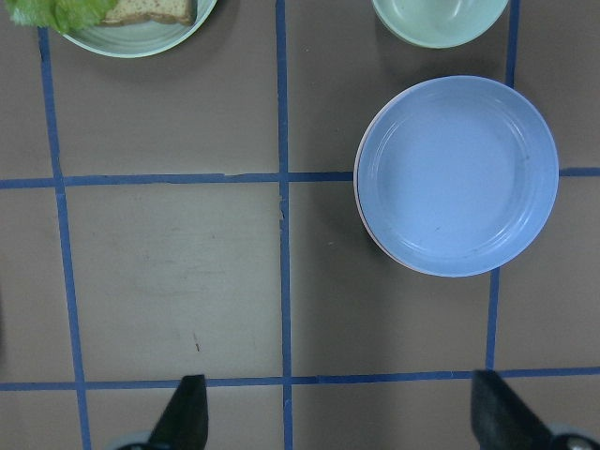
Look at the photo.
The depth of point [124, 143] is 46.3 centimeters.
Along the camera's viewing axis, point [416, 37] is 42.7 centimeters out.
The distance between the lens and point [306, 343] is 50.9 centimeters.
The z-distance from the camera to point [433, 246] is 47.8 centimeters.
